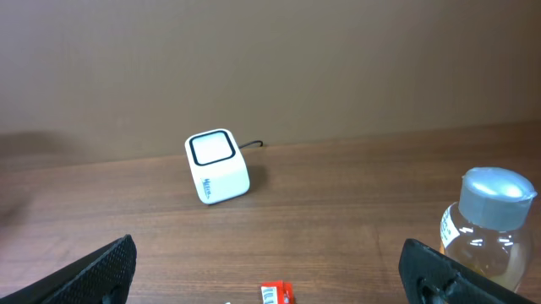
What move do the gripper fingers need, in their own frame, to reach the white barcode label at <269, 291> (centimeters)? Round it. -> 0 centimeters right, then 18 centimeters down, then 13 centimeters forward
